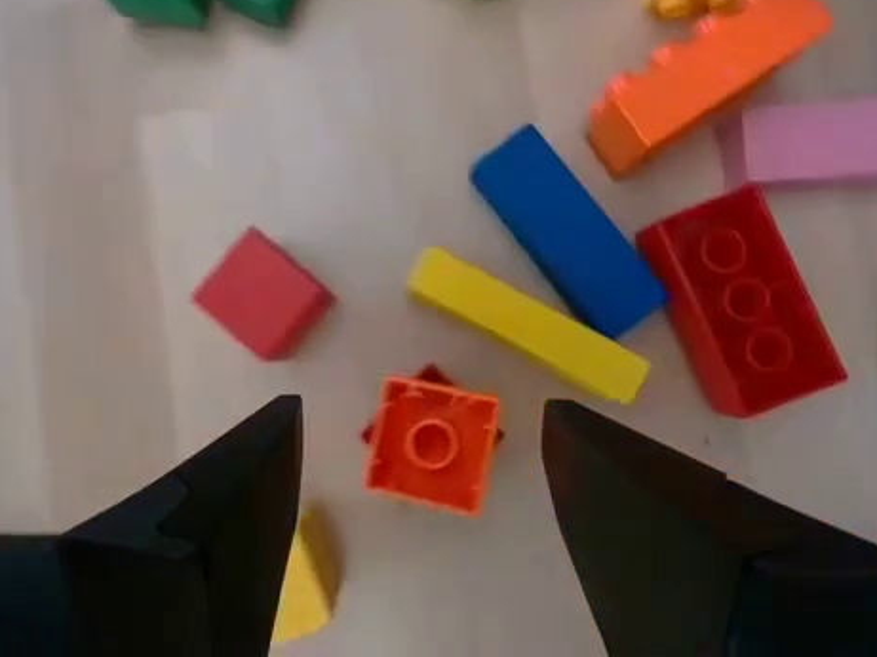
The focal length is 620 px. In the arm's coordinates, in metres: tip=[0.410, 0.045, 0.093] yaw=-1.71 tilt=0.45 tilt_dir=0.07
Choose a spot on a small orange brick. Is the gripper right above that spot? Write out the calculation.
Small orange brick: pixel (432, 444)
Spot straight below the gripper: (412, 409)
Gap right in the image: about 0.005 m
Gap up in the image: about -0.009 m
Image right, in the arm's axes = (cos(yaw), sin(yaw)) = (cos(-1.71), sin(-1.71)) = (-0.139, -0.990)
Image up, in the arm's axes = (-sin(yaw), cos(yaw)) = (0.990, -0.139)
Move = gap right * image right + gap up * image up = 0.005 * (-0.139, -0.990) + (-0.009) * (0.990, -0.139) = (-0.010, -0.004) m
New position = tip + move = (0.410, 0.045) + (-0.010, -0.004) = (0.400, 0.041) m
Distance to move = sqrt((-0.010)^2 + (-0.004)^2) = 0.011 m
Lined up (within 0.02 m)? 0.011 < 0.02, so yes
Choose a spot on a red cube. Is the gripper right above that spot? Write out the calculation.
Red cube: pixel (261, 290)
Spot straight below the gripper: (412, 409)
Gap right in the image: about -0.045 m
Gap up in the image: about 0.035 m
Image right, in the arm's axes = (cos(yaw), sin(yaw)) = (cos(-1.71), sin(-1.71)) = (-0.139, -0.990)
Image up, in the arm's axes = (-sin(yaw), cos(yaw)) = (0.990, -0.139)
Move = gap right * image right + gap up * image up = -0.045 * (-0.139, -0.990) + 0.035 * (0.990, -0.139) = (0.041, 0.040) m
New position = tip + move = (0.410, 0.045) + (0.041, 0.040) = (0.451, 0.085) m
Distance to move = sqrt(0.041^2 + 0.040^2) = 0.057 m
Lined up (within 0.02 m)? 0.057 >= 0.02, so no
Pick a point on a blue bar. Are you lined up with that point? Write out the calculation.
Blue bar: pixel (564, 227)
Spot straight below the gripper: (412, 409)
Gap right in the image: about 0.049 m
Gap up in the image: about 0.056 m
Image right, in the arm's axes = (cos(yaw), sin(yaw)) = (cos(-1.71), sin(-1.71)) = (-0.139, -0.990)
Image up, in the arm's axes = (-sin(yaw), cos(yaw)) = (0.990, -0.139)
Move = gap right * image right + gap up * image up = 0.049 * (-0.139, -0.990) + 0.056 * (0.990, -0.139) = (0.049, -0.056) m
New position = tip + move = (0.410, 0.045) + (0.049, -0.056) = (0.459, -0.011) m
Distance to move = sqrt(0.049^2 + (-0.056)^2) = 0.074 m
Lined up (within 0.02 m)? 0.074 >= 0.02, so no
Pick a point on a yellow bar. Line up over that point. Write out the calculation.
Yellow bar: pixel (526, 324)
Spot straight below the gripper: (412, 409)
Gap right in the image: about 0.034 m
Gap up in the image: about 0.025 m
Image right, in the arm's axes = (cos(yaw), sin(yaw)) = (cos(-1.71), sin(-1.71)) = (-0.139, -0.990)
Image up, in the arm's axes = (-sin(yaw), cos(yaw)) = (0.990, -0.139)
Move = gap right * image right + gap up * image up = 0.034 * (-0.139, -0.990) + 0.025 * (0.990, -0.139) = (0.020, -0.037) m
New position = tip + move = (0.410, 0.045) + (0.020, -0.037) = (0.430, 0.008) m
Distance to move = sqrt(0.020^2 + (-0.037)^2) = 0.042 m
Lined up before moving (within 0.02 m)? 0.042 >= 0.02, so no
